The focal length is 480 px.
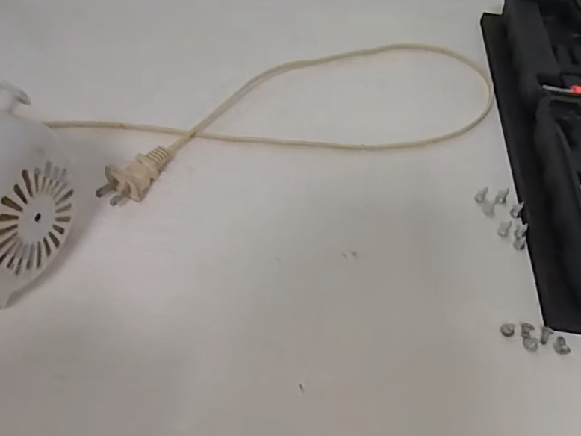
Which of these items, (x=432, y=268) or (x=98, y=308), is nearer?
(x=98, y=308)

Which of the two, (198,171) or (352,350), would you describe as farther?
(198,171)

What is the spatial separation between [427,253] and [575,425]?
117 millimetres

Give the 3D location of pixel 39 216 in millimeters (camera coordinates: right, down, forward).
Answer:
(-129, -1, 244)

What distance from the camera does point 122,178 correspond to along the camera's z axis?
306 mm

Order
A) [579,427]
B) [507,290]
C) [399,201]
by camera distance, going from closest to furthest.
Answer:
1. [579,427]
2. [507,290]
3. [399,201]

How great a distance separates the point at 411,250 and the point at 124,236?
18.1 cm

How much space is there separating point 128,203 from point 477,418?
23.8 centimetres

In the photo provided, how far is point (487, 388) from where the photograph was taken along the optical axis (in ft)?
0.804

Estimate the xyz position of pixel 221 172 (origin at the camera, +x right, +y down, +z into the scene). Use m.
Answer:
(-0.049, -0.032, 0.337)

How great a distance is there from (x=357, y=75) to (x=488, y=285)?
0.206m

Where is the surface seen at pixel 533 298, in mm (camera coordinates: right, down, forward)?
(146, 48, 286)

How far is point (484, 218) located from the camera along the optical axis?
1.057 ft

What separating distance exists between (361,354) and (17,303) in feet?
0.621

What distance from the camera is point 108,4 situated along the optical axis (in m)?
0.504

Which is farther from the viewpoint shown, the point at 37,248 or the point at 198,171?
the point at 198,171

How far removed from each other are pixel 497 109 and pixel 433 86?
0.181ft

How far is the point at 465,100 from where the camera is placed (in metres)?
0.392

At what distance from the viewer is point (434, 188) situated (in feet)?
1.089

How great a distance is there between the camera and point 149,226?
1.004 feet

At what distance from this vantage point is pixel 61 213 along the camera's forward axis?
10.47 inches

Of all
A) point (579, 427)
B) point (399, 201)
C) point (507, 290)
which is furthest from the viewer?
point (399, 201)

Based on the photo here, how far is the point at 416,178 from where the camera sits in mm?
336
